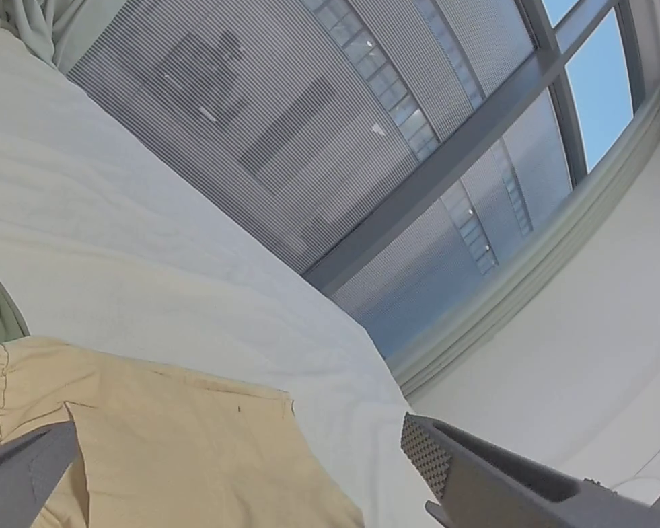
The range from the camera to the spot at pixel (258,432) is 42.8 cm.
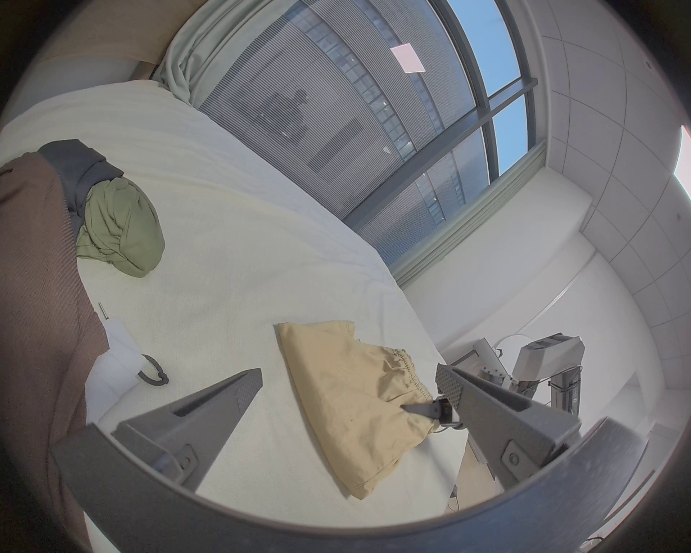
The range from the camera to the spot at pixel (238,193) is 40.4 cm.
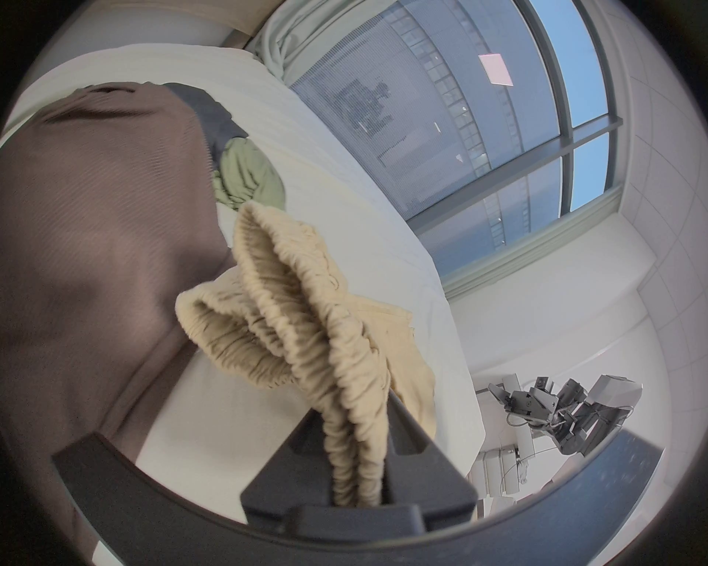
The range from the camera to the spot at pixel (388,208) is 101.4 cm.
